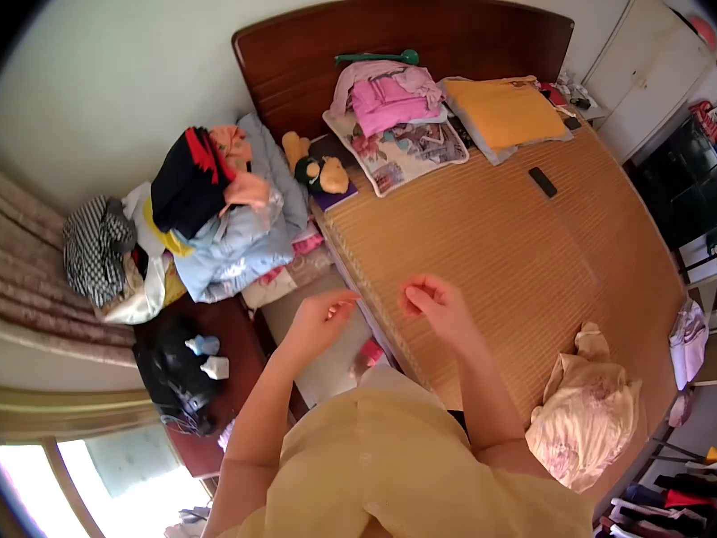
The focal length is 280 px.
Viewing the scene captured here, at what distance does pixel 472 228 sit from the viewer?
0.931 m

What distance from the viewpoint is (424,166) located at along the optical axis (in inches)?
37.28

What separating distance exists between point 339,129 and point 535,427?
1.253m

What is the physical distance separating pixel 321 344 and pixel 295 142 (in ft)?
2.494

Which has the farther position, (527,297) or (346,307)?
(527,297)

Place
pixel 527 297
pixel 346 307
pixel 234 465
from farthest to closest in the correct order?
pixel 527 297 → pixel 346 307 → pixel 234 465

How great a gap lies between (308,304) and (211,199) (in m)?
0.441

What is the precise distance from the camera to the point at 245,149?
29.63 inches

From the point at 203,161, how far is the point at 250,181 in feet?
0.469

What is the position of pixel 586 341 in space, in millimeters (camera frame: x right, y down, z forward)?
(843, 271, 740)

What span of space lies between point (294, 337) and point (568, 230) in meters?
1.184

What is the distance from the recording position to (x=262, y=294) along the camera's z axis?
1.002 meters

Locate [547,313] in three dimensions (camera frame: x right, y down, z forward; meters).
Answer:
(0.702, 0.167, 0.846)

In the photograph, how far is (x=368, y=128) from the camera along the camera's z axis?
0.871 m

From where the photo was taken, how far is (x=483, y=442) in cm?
31.1

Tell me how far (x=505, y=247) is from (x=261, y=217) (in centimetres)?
83.7

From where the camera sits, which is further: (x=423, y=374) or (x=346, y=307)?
(x=423, y=374)

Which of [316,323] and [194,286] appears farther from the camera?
[194,286]

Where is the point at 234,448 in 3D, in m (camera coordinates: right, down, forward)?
(-0.175, 0.246, 0.293)

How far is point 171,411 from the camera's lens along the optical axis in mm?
775

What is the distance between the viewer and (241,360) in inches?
36.82

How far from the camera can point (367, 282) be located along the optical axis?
2.941 ft

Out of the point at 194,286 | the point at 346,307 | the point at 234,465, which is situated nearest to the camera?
the point at 234,465
